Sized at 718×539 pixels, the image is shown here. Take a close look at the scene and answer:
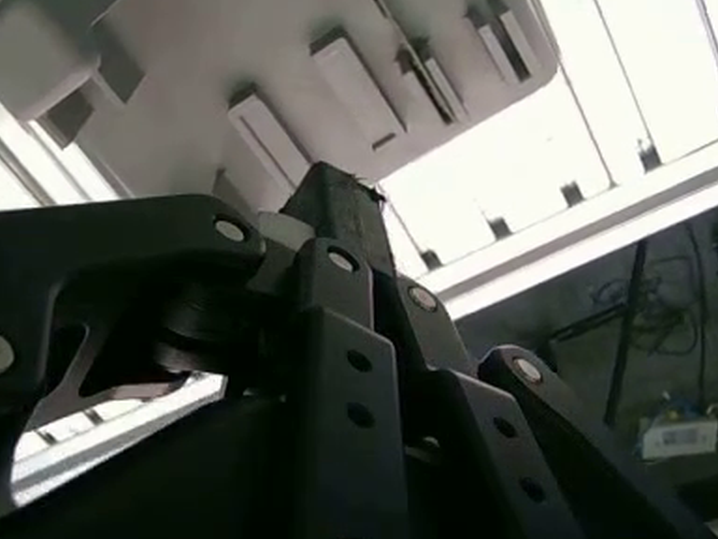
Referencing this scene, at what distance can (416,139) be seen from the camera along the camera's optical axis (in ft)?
1.176

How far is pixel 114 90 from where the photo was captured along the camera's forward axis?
302 millimetres

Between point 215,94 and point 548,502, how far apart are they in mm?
290

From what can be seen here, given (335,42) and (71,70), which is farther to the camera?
(335,42)

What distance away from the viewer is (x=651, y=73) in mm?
356

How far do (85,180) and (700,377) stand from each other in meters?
1.475

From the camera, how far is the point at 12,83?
19.7cm

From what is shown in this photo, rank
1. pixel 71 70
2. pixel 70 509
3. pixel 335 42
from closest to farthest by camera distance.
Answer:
pixel 70 509 → pixel 71 70 → pixel 335 42

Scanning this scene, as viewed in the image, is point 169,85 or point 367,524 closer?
point 367,524

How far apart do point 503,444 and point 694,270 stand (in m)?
1.443

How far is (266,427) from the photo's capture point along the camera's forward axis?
0.290 ft

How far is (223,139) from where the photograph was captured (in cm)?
35.5

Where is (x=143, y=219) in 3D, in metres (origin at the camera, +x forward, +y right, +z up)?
(0.105, -0.031, 0.007)

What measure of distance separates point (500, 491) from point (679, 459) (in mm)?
1791

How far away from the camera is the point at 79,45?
0.196 metres

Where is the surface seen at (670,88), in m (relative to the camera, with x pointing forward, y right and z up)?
(0.361, 0.146, 0.085)

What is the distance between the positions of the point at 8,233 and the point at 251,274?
0.123 ft

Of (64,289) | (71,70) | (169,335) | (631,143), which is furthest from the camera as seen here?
(631,143)

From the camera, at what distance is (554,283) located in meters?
1.422

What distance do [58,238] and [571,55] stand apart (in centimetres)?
30.7

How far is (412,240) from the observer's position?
0.404 metres

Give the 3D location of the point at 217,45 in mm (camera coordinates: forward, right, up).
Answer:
(329, -64, 102)

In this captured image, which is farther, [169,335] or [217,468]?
[169,335]
